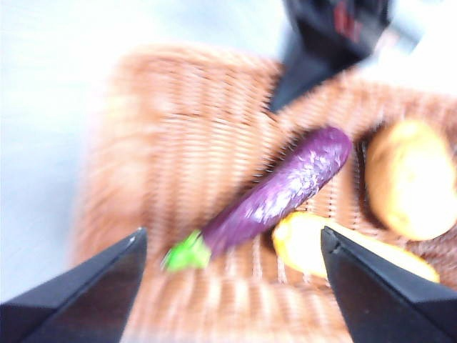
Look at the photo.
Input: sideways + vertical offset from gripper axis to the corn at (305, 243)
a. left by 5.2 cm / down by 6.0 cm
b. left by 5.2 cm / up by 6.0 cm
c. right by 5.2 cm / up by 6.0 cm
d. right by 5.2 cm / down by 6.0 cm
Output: d.
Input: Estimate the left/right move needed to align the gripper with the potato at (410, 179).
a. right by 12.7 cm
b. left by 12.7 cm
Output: a.
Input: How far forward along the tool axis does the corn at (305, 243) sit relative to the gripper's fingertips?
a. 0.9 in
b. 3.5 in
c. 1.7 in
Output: b.
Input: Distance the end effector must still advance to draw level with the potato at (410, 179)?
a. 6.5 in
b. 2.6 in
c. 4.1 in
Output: c.
